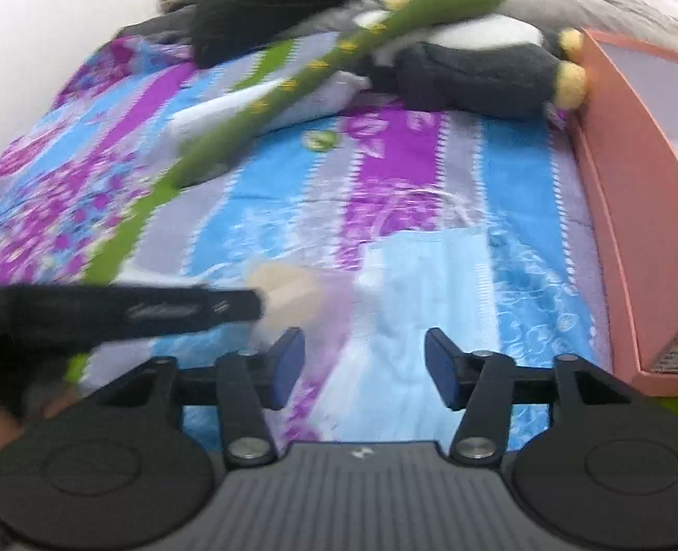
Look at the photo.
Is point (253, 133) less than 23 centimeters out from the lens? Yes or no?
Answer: no
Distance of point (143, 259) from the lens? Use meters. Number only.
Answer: 0.306
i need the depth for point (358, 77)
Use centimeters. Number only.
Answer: 40.5
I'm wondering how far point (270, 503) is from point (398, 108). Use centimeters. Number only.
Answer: 43.6
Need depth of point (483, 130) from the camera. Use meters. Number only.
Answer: 0.368
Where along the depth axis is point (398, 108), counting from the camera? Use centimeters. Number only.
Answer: 41.3
